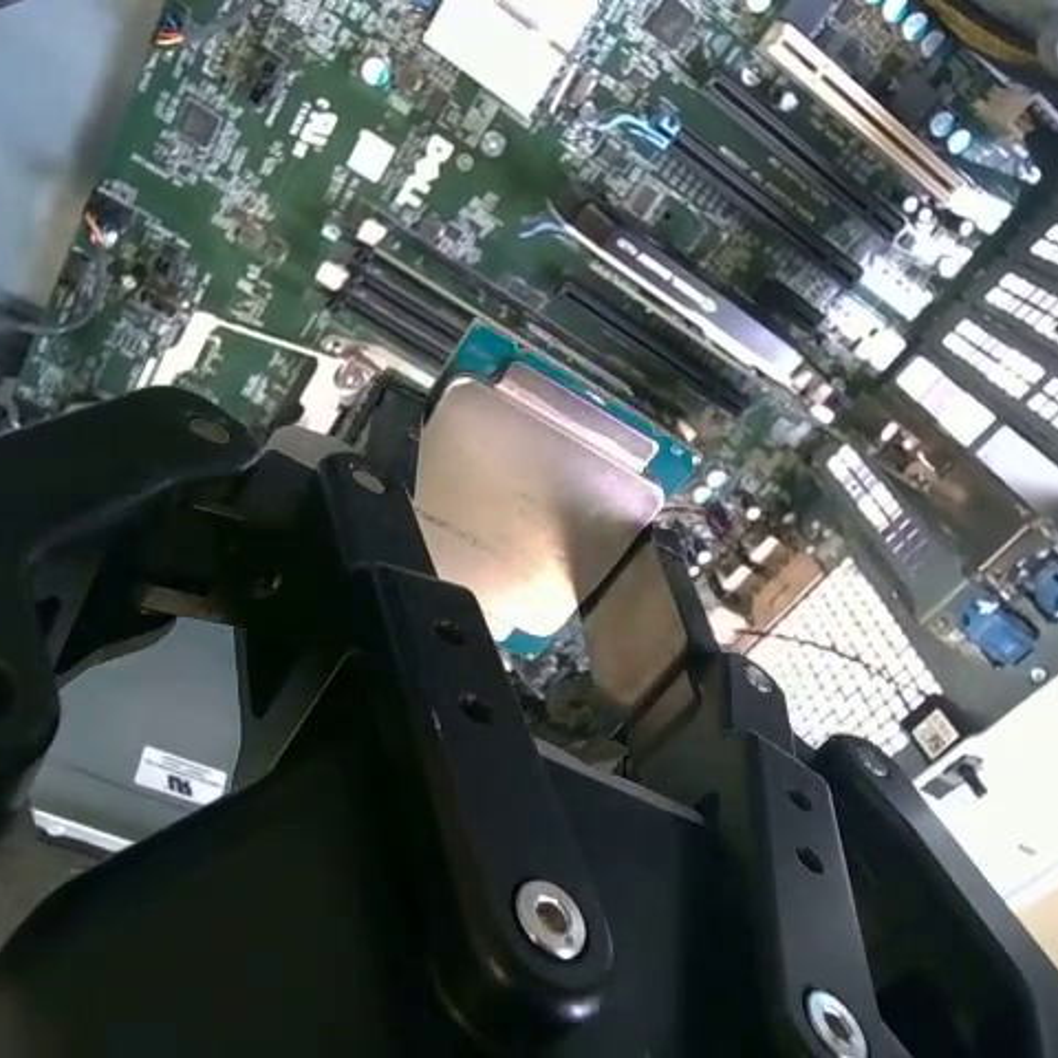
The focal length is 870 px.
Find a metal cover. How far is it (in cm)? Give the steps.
Position in the image: (530, 512)
Edges: (430, 421), (607, 574)
Apparent span = √((607 − 430)² + (574 − 421)²) = 234 px
Real span ≈ 4.1 cm
Depth = focal length × real span / apparent span = 870 × 4.1 / 234 = 15.2 cm
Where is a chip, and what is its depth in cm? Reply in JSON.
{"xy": [197, 122], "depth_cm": 28.9}
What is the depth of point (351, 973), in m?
0.061
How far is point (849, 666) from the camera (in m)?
0.320
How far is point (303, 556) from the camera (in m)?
0.101
